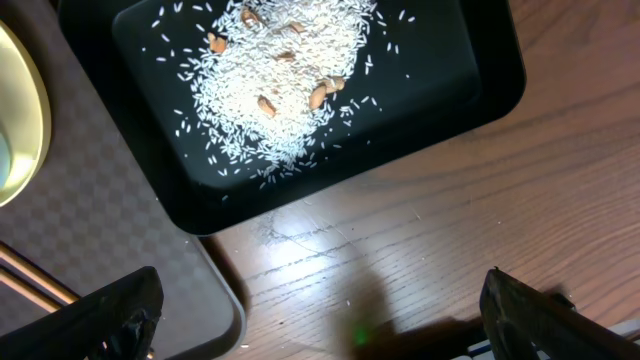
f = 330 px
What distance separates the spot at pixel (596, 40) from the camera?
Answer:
~0.249 m
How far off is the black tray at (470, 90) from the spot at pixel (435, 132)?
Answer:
~0.046 m
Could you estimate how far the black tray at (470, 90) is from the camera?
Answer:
~0.257 m
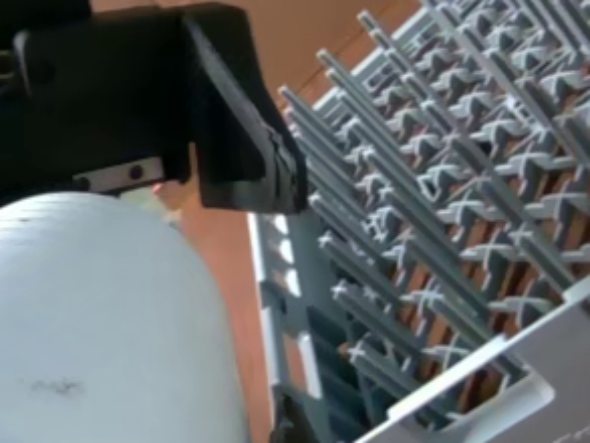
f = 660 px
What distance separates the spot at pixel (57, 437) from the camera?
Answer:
~0.058 m
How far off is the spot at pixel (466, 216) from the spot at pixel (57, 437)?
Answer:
~0.445 m
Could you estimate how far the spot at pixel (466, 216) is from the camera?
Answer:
~0.478 m
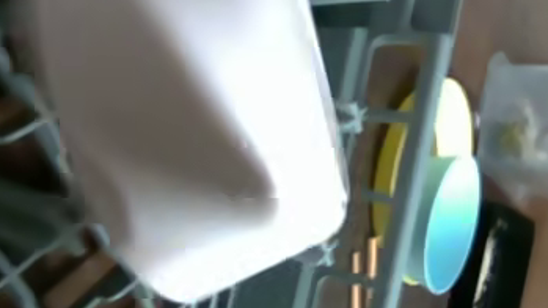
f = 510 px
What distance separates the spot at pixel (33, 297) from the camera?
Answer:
~0.191 m
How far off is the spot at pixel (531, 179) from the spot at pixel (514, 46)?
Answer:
~0.182 m
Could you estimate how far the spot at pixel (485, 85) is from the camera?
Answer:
~0.601 m
